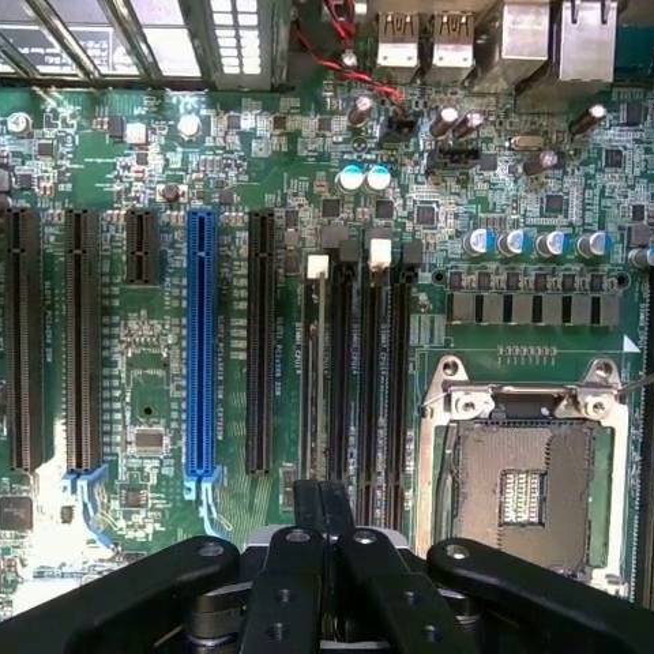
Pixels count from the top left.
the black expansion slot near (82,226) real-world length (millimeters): 89
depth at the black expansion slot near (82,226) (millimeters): 178
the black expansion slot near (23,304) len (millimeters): 90
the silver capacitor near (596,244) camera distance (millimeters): 184
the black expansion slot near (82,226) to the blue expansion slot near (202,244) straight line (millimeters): 40
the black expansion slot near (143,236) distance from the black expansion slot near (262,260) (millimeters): 41
